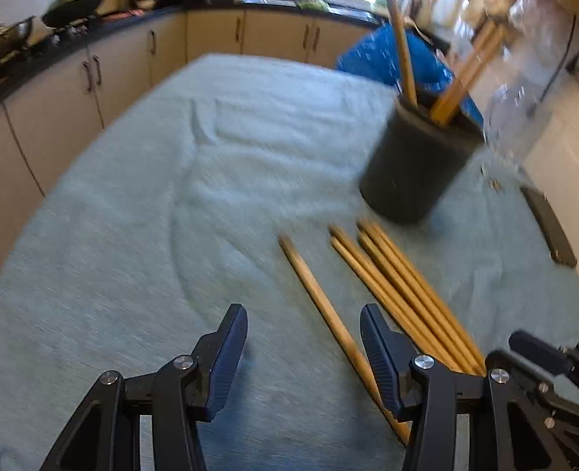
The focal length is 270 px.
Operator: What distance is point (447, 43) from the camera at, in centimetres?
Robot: 96.2 cm.
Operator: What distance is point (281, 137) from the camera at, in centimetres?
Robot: 27.0 cm.
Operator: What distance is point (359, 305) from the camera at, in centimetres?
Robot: 16.7 cm.
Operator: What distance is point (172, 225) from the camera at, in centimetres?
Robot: 18.4 cm.
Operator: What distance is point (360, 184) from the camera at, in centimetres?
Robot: 23.7 cm.
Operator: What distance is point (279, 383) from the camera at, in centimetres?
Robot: 13.1 cm.
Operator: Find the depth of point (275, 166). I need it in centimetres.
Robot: 23.9 cm.
